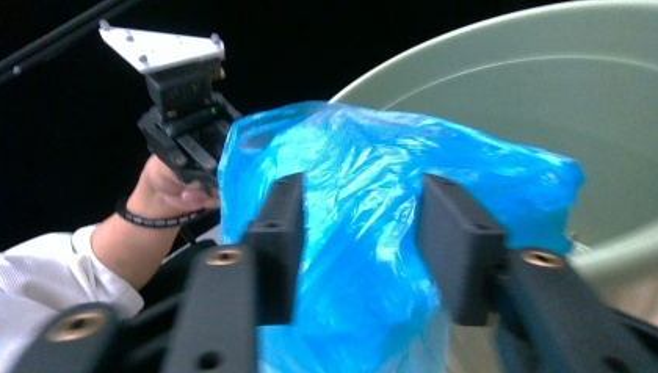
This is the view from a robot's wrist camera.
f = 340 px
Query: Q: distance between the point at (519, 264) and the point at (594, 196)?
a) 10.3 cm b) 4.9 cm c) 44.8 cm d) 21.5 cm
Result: d
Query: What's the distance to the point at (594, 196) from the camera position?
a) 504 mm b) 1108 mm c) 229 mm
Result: c
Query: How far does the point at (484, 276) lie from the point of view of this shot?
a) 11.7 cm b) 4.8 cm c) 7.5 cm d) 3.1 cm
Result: c
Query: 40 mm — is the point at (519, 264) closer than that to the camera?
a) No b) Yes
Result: a
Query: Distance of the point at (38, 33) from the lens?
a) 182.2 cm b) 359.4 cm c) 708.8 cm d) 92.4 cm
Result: d
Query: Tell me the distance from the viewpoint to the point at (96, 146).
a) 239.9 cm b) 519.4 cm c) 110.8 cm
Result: c
